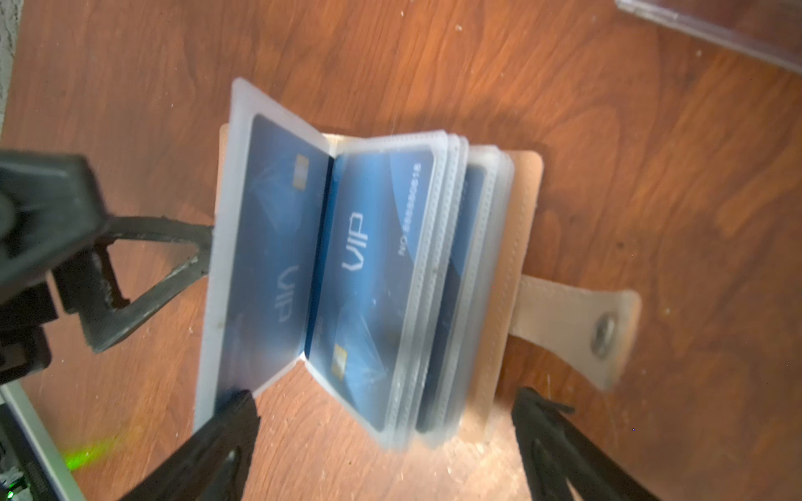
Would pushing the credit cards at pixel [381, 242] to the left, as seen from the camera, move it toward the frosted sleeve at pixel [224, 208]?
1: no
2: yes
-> 2
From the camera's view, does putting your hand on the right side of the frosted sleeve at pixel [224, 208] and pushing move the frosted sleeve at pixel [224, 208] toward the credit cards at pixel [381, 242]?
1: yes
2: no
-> 2
